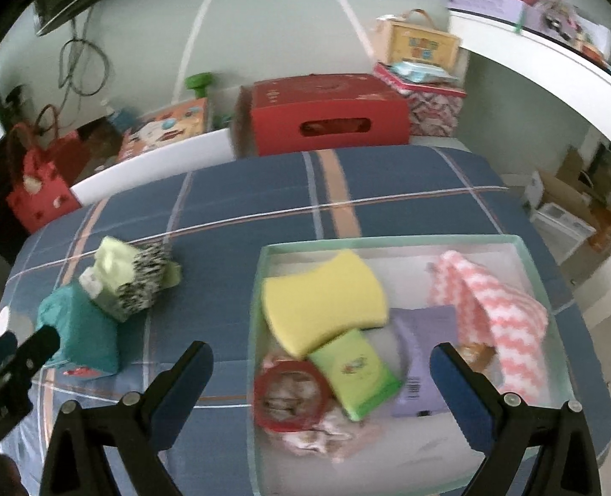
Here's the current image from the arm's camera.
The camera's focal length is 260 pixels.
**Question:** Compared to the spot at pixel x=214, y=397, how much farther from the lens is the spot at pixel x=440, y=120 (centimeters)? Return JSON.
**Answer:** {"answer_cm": 36.4}

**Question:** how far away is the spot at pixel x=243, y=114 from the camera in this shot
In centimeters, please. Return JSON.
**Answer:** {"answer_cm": 55.1}

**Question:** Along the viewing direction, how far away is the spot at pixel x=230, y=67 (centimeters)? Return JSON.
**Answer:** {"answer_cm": 56.4}

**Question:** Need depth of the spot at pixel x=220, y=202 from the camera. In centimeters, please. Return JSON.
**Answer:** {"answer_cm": 34.7}

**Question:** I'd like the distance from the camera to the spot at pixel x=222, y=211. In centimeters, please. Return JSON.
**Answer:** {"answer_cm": 33.5}

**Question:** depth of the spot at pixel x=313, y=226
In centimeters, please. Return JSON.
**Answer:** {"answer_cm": 30.5}

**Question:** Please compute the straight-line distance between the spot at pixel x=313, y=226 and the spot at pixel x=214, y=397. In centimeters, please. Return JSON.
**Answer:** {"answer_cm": 21.2}

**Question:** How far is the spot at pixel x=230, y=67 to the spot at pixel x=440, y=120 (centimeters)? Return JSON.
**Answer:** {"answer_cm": 57.4}

